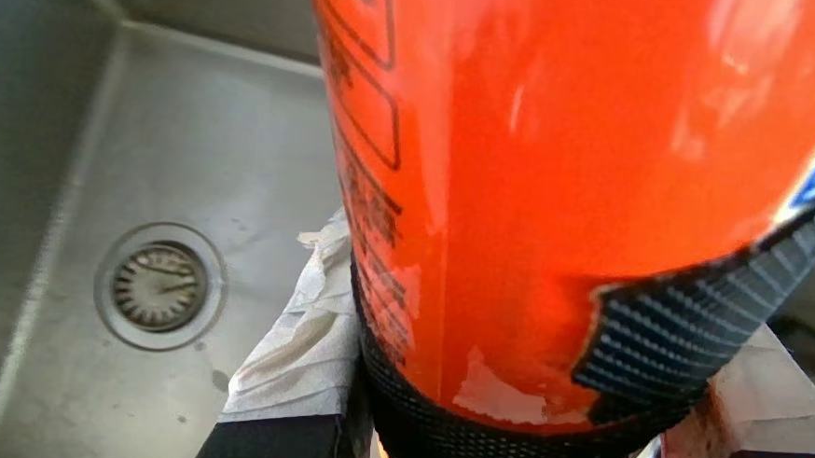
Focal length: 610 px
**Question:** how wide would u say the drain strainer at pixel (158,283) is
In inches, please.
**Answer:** about 4.4 inches

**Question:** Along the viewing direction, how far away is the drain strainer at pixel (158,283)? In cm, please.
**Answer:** about 54.9 centimetres

